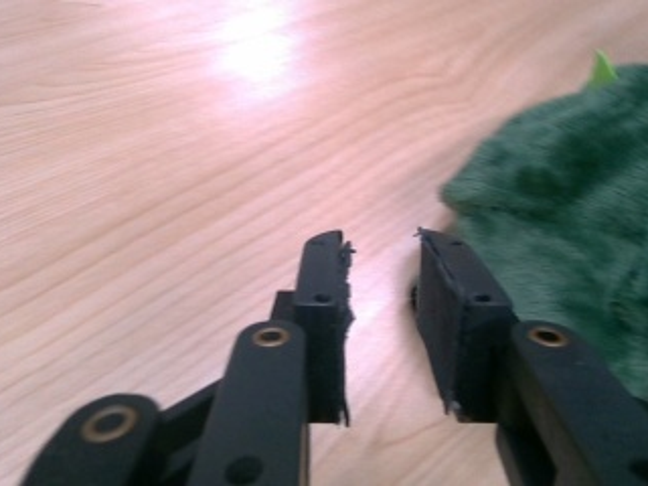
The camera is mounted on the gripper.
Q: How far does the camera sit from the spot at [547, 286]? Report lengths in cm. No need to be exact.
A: Its depth is about 15 centimetres.
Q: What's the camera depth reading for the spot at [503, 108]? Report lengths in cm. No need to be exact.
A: Looks like 25 centimetres.
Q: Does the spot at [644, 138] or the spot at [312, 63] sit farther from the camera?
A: Farther: the spot at [312, 63]
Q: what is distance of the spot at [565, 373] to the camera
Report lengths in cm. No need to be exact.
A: Approximately 6 centimetres.
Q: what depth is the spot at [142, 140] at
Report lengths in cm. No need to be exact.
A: Roughly 21 centimetres from the viewpoint.
